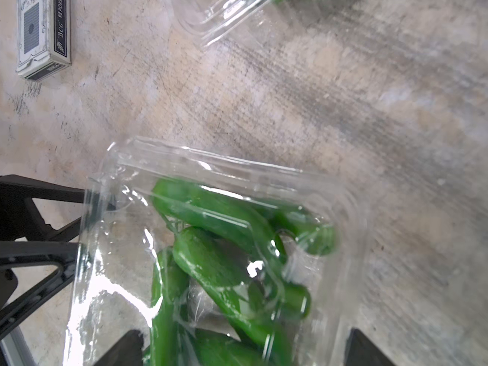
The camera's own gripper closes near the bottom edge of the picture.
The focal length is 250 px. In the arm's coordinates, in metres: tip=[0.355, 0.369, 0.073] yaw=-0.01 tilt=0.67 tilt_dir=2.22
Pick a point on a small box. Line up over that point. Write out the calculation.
Small box: at (43, 8)
Going straight down, the gripper lands at: (287, 302)
Gap right in the image ≈ -0.223 m
Gap up in the image ≈ 0.226 m
Image right, in the arm's axes = (cos(yaw), sin(yaw)) = (cos(-0.01), sin(-0.01)) = (1.000, -0.010)
Image up, in the arm's axes = (-sin(yaw), cos(yaw)) = (0.010, 1.000)
Move = gap right * image right + gap up * image up = -0.223 * (1.000, -0.010) + 0.226 * (0.010, 1.000) = (-0.221, 0.228) m
New position = tip + move = (0.355, 0.369) + (-0.221, 0.228) = (0.134, 0.597) m
Length of the move = sqrt((-0.221)^2 + 0.228^2) = 0.318 m
Lined up to begin with (within 0.02 m)? 0.318 >= 0.02, so no
